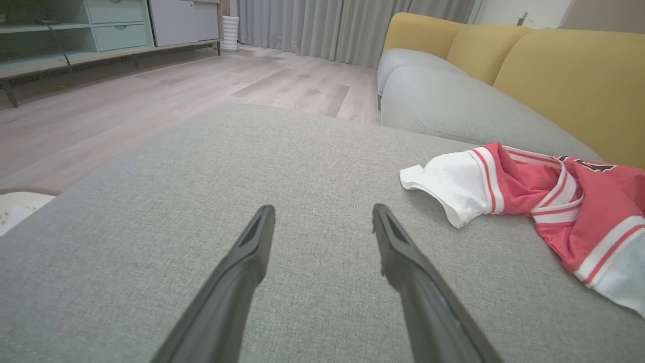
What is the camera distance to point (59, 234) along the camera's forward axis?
0.196m

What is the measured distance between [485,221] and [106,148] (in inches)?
49.24

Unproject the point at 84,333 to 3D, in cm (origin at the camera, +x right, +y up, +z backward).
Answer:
(-15.5, -9.1, -15.0)

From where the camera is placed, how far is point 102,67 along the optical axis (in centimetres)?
177.7

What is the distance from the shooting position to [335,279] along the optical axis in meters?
0.191

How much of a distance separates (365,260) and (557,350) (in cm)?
15.1

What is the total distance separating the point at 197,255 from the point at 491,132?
2.369 feet

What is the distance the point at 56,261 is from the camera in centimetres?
17.8

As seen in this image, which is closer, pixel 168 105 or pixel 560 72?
pixel 560 72

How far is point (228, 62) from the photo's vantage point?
7.891 feet

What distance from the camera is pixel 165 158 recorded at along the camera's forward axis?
0.967 feet

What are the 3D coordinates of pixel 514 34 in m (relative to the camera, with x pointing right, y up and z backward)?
(1.112, 0.927, -1.371)

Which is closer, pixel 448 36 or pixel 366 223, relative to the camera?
pixel 366 223

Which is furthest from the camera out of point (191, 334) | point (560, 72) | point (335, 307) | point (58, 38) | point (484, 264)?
point (58, 38)

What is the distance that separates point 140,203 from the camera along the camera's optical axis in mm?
227

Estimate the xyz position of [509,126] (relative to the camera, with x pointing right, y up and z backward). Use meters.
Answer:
(0.515, 0.186, -0.666)

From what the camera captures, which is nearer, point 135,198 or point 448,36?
point 135,198

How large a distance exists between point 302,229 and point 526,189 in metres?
0.241

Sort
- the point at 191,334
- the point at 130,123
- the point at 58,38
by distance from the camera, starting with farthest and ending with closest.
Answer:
the point at 58,38
the point at 130,123
the point at 191,334

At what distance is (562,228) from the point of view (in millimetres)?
237

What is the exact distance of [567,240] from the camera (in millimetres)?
229

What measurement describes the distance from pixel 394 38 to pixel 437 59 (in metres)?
0.800
